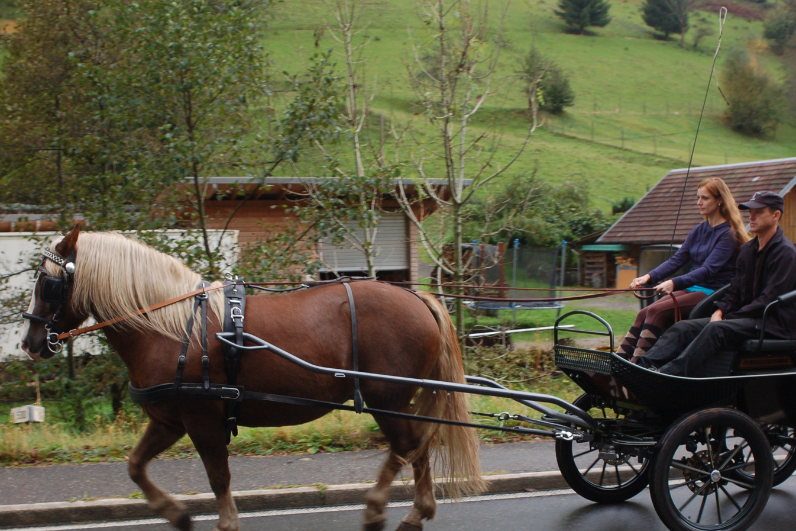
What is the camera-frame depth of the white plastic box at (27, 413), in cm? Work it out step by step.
Edges: (10, 414), (45, 413)
True size across the line of sight ≈ 38.4 cm
Size in the image = √((45 - 10)² + (414 - 413)²) = 35 px
Focal length ≈ 740 px
Distance from the camera = focal length · true size / size in the image = 740 · 38.4 / 35 = 811.9 cm
